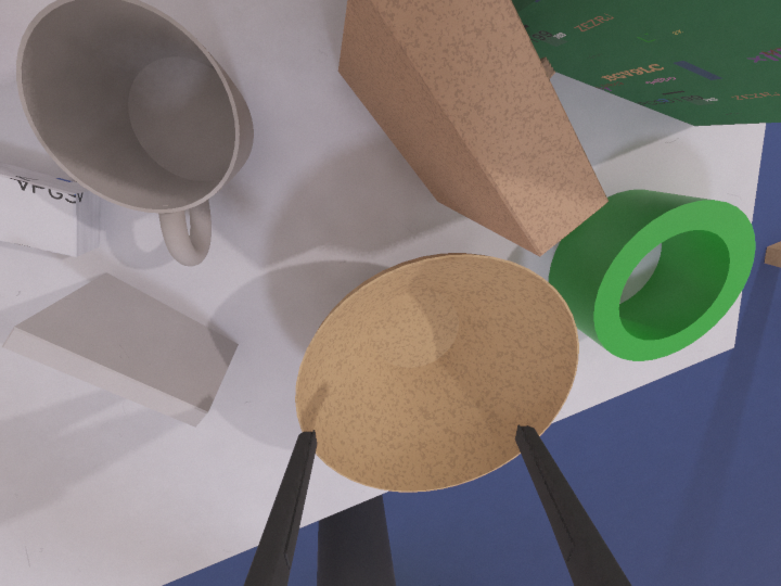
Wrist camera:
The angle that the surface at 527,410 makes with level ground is 67 deg.
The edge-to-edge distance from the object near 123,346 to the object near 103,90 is 0.050 meters.
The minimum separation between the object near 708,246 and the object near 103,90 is 0.204 meters.
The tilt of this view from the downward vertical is 26 deg.
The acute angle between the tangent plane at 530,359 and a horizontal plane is 59 deg.
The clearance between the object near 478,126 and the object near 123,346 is 0.163 meters.
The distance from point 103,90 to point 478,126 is 0.167 meters.
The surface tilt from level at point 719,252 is 90 deg.
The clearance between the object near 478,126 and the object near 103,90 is 0.045 meters.
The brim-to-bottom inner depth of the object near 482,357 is 0.068 meters.
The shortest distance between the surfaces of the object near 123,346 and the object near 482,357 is 0.045 meters.
